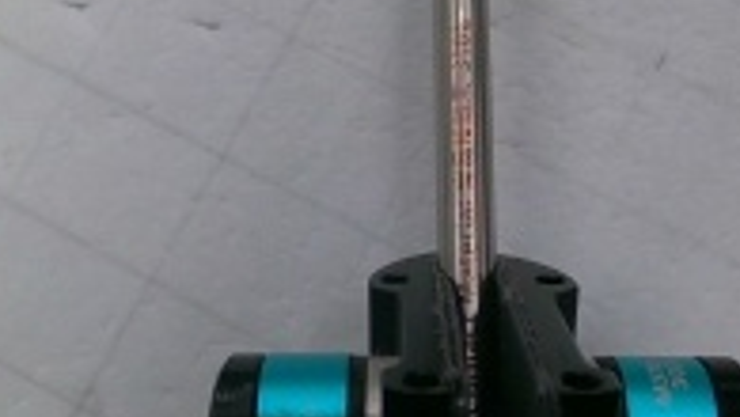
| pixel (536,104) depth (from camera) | 4.6 inches |
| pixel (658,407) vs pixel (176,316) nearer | pixel (658,407) |
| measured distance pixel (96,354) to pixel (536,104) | 2.8 inches |
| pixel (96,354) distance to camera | 4.4 inches |
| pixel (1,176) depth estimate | 4.6 inches |
